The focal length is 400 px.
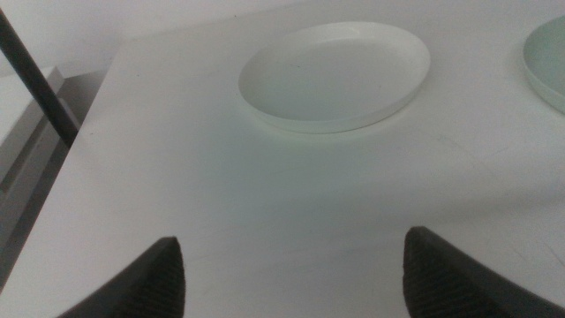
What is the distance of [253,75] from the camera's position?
0.428m

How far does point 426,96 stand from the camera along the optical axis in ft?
1.190

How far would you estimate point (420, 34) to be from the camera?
17.92 inches

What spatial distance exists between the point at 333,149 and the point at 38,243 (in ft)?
0.797

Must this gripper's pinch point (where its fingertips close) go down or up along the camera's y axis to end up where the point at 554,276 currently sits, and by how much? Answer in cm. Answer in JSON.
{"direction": "down", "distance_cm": 3.3}

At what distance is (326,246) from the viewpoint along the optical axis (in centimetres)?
26.0

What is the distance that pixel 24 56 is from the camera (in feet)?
1.209

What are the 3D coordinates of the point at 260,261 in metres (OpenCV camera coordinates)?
(-0.014, 0.067, 0.261)

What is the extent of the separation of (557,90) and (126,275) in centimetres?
36.8

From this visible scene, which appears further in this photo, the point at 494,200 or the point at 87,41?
the point at 87,41

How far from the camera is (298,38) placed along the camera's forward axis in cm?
46.2

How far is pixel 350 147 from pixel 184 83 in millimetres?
232

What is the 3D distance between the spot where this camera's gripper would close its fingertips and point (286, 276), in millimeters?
137

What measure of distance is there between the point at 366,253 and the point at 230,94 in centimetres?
24.1

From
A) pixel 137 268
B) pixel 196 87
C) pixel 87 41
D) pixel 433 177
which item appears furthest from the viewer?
pixel 87 41

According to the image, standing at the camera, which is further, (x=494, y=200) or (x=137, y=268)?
(x=494, y=200)

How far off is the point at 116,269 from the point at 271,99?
208 mm

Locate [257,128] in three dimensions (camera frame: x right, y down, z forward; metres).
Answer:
(-0.023, -0.029, 0.372)

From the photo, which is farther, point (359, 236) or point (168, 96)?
point (168, 96)

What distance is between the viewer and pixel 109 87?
1.614 feet

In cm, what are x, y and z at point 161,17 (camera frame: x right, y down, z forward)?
(-17.3, -20.4, 57.8)

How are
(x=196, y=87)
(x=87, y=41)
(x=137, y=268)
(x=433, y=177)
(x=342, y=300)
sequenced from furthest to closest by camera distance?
1. (x=87, y=41)
2. (x=196, y=87)
3. (x=433, y=177)
4. (x=342, y=300)
5. (x=137, y=268)

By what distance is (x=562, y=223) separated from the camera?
24.1 centimetres

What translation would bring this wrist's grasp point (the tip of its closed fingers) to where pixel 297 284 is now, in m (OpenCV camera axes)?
(0.006, 0.045, 0.124)

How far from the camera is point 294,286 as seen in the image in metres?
0.243

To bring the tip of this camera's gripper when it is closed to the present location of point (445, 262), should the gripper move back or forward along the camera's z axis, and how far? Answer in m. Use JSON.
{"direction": "back", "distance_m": 0.027}

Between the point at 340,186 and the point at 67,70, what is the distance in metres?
0.513
